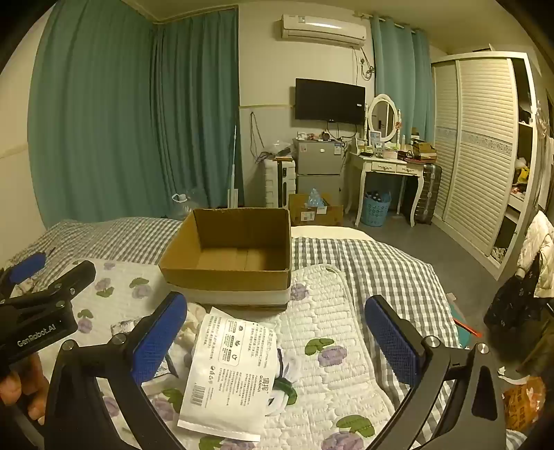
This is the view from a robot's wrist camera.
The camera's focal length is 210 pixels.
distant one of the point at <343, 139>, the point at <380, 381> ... the point at <343, 139>
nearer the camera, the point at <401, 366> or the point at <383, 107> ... the point at <401, 366>
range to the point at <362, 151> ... 1.86 metres
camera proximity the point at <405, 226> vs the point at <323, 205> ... the point at <323, 205>
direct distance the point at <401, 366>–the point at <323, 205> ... 1.65 metres
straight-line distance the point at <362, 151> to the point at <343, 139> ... 0.28 metres
